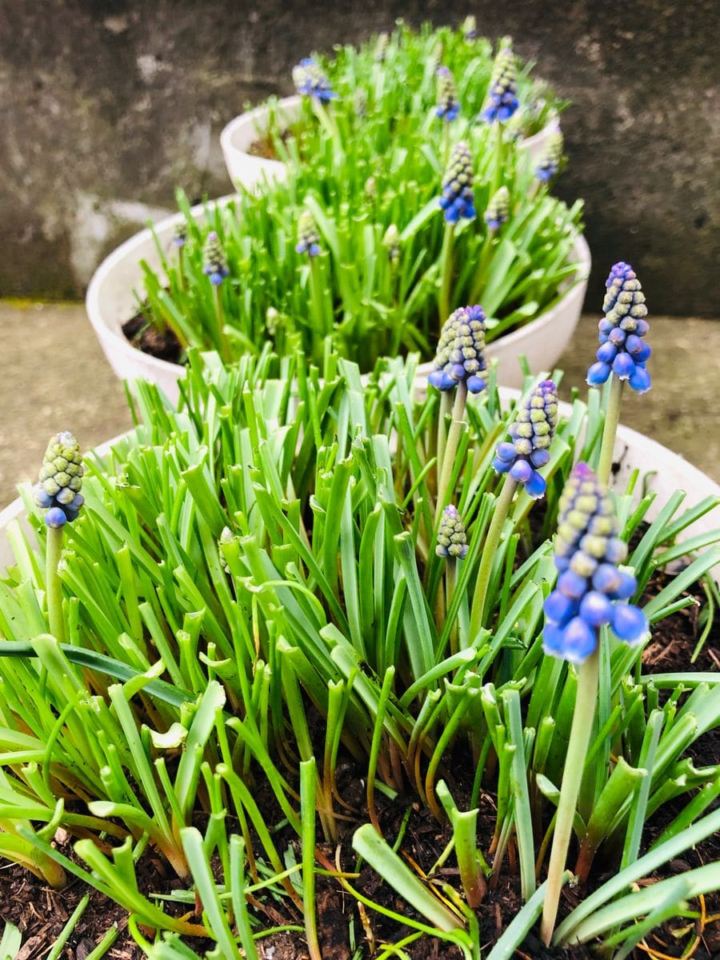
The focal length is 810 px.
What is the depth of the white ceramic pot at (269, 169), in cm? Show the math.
Edge pixels: (219, 146), (559, 122)
True span ≈ 28.7 cm
Span in the image = √((559 − 219)² + (146 − 122)²) = 341 px
Distance from the camera = focal length × true span ÷ span in the image = 810 × 28.7 ÷ 341 = 68.2 cm
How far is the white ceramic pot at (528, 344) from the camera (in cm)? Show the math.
Edge pixels: (84, 300), (577, 328)
True span ≈ 28.6 cm
Span in the image = √((577 − 84)² + (328 − 300)²) = 494 px
Distance from the camera = focal length × true span ÷ span in the image = 810 × 28.6 ÷ 494 = 46.9 cm
